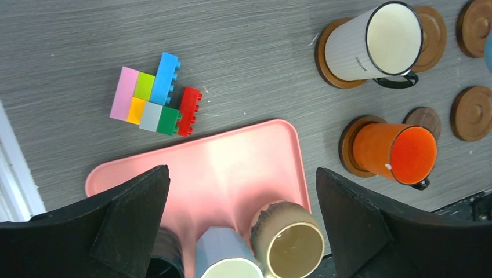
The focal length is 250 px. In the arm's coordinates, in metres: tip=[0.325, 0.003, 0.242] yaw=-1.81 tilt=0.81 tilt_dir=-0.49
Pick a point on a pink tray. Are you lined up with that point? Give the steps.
Pink tray: pixel (232, 157)
Going straight down, the gripper lands at: (206, 139)
Gap right in the picture ≈ 0.039 m
Gap up in the picture ≈ -0.029 m
Picture right, in the arm's axes = (cos(yaw), sin(yaw)) = (cos(-1.81), sin(-1.81)) = (-0.237, -0.972)
Picture up, in the arm's axes = (-sin(yaw), cos(yaw)) = (0.972, -0.237)
Move = gap right × picture right + gap up × picture up = 0.039 × (-0.237, -0.972) + (-0.029) × (0.972, -0.237) = (-0.037, -0.031) m
New position = tip + move = (0.325, 0.003) + (-0.037, -0.031) = (0.288, -0.028) m
Distance to move = √((-0.037)² + (-0.031)²) = 0.048 m
Lined up (within 0.02 m)? 0.048 ≥ 0.02, so no
